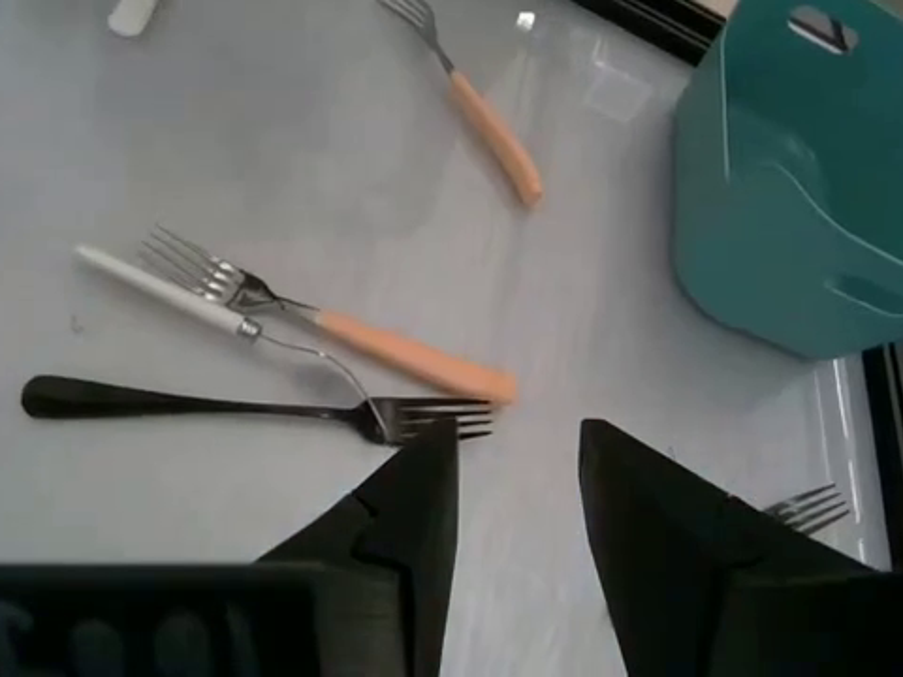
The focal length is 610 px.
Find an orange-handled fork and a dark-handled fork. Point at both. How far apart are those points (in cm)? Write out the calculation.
Orange-handled fork: at (177, 256), depth: about 30.9 cm
Dark-handled fork: at (807, 510), depth: about 38.5 cm
Gap across the image: about 39.4 cm
Depth gap = 38.5 - 30.9 = 7.6 cm
Total distance = sqrt(gap across the image^2 + depth gap^2) = sqrt(39.4^2 + 7.6^2) = 40.1 cm
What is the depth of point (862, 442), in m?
0.431
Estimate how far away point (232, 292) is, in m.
0.308
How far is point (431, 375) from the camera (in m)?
0.317
